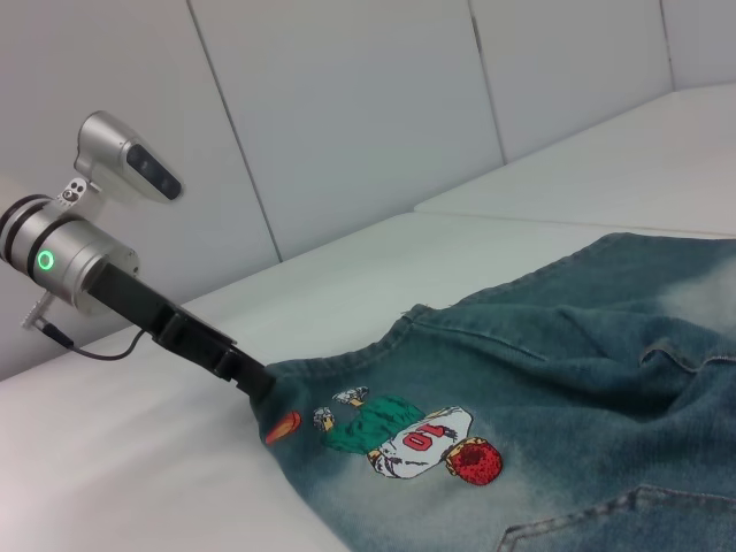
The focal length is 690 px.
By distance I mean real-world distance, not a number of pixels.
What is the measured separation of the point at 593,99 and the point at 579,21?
0.406 ft

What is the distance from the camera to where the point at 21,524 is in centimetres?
46.3

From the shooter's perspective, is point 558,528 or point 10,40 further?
point 10,40

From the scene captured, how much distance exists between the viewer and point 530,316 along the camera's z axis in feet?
1.40

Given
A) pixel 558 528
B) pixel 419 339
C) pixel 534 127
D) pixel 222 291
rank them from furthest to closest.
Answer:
pixel 534 127 > pixel 222 291 > pixel 419 339 > pixel 558 528

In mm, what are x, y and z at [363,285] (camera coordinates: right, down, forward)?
(-11, 8, 724)

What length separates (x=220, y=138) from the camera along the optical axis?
879 millimetres

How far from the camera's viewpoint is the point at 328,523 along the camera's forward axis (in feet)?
1.18

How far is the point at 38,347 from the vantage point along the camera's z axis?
2.700 feet

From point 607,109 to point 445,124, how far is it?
0.31m

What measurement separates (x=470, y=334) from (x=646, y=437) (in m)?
0.15

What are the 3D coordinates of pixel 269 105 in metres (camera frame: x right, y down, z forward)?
(-0.135, -0.223, 0.901)

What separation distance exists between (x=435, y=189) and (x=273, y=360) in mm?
504

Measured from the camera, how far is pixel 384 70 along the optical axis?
37.93 inches

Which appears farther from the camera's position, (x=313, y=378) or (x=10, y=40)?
(x=10, y=40)

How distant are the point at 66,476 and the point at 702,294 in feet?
1.52

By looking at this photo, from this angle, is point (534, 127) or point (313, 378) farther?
point (534, 127)

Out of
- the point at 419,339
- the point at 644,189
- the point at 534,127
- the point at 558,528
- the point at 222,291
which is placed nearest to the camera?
the point at 558,528

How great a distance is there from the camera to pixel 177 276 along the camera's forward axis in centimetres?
88.3

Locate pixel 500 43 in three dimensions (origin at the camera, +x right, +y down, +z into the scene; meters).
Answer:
(0.187, -0.348, 1.038)

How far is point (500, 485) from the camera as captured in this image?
0.33 metres

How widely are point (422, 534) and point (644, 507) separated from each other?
0.10 metres

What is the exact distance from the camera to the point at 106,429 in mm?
572
